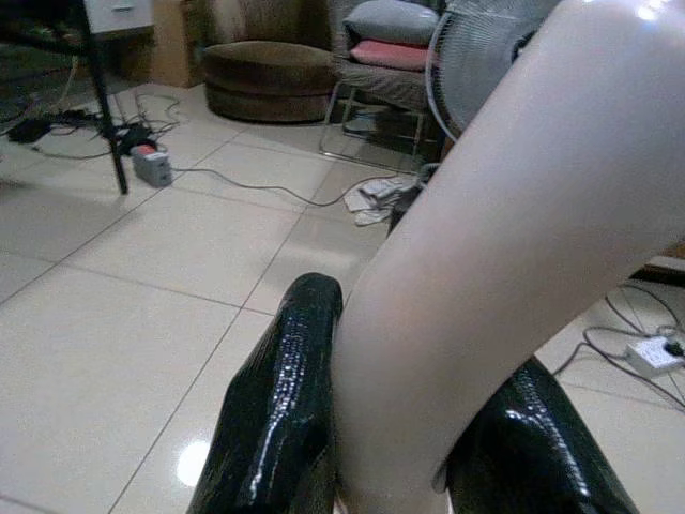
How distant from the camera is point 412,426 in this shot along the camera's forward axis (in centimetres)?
6.1

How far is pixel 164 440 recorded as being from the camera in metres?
0.757

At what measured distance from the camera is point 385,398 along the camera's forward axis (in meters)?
0.061

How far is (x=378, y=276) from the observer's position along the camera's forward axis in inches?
2.49

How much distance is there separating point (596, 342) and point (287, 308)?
1175 mm

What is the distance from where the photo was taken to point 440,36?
2.934 ft

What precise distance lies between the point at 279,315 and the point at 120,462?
2.690 feet

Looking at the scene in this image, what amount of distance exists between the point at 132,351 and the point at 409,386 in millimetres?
960

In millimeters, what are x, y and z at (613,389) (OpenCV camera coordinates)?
(582, 290, 929)

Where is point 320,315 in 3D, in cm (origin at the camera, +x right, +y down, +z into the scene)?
(-0.4, 1.0, 6.9)

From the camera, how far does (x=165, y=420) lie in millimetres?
786

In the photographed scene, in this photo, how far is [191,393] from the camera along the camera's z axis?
0.832 metres

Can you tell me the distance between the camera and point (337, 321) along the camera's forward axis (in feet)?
0.233

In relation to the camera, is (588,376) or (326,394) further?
(588,376)

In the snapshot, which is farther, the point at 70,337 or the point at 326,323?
the point at 70,337

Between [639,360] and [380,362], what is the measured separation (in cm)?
115.5

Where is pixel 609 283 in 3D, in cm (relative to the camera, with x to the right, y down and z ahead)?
(3.8, 0.4, 6.2)

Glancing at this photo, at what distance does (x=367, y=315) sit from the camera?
0.062 m

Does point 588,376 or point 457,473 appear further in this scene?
point 588,376

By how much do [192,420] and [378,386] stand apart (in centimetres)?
83.2
